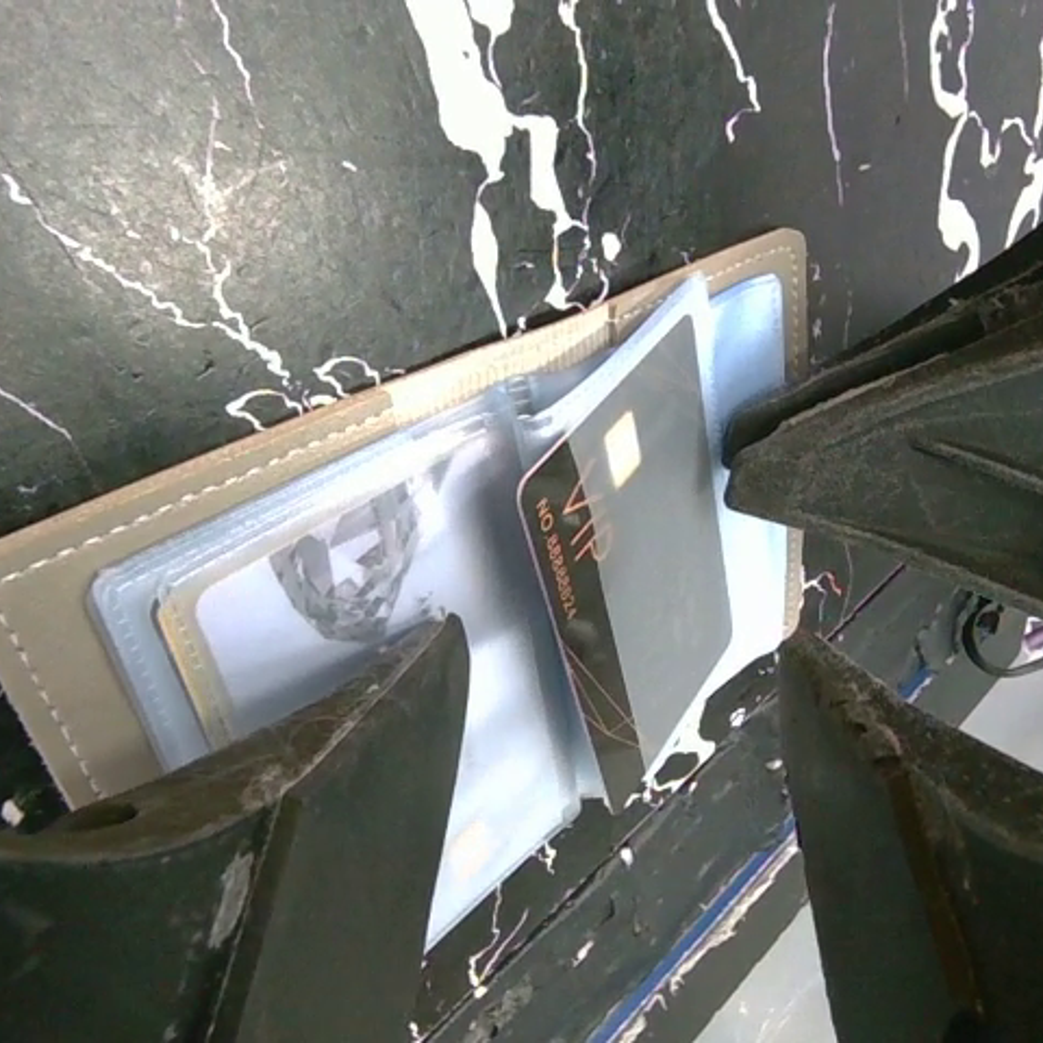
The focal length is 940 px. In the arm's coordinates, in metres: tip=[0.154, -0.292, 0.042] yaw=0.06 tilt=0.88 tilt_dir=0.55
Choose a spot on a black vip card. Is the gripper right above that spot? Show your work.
Black vip card: pixel (616, 494)
Where the gripper would land: (558, 611)
Error right in the picture ≈ 0.017 m
Error up in the picture ≈ 0.015 m
Picture right, in the arm's axes = (cos(yaw), sin(yaw)) = (cos(0.06), sin(0.06)) = (0.998, 0.060)
Picture up, in the arm's axes = (-sin(yaw), cos(yaw)) = (-0.060, 0.998)
Move = error right · picture right + error up · picture up = 0.017 · (0.998, 0.060) + 0.015 · (-0.060, 0.998) = (0.016, 0.016) m
Goal = tip + move = (0.154, -0.292) + (0.016, 0.016) = (0.170, -0.276) m
Length of the move = √(0.016² + 0.016²) = 0.023 m
Lined up (within 0.02 m)? 0.023 ≥ 0.02, so no
